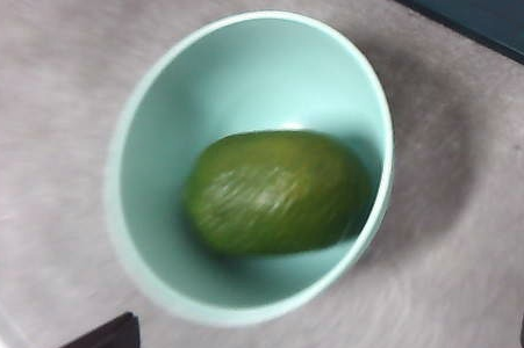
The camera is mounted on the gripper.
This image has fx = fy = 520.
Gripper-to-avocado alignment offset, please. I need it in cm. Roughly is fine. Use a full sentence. In the plane perpendicular to the gripper's axis, the tool must move to align with the avocado by 2 centimetres left and 0 centimetres up.
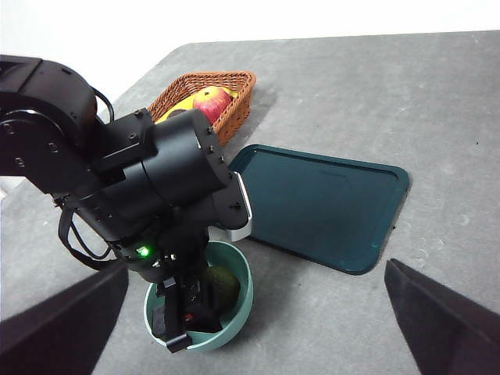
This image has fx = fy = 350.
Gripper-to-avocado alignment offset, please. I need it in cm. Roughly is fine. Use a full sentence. In the plane perpendicular to the gripper's axis, the tool must move to align with the avocado by 4 centimetres left and 15 centimetres down.
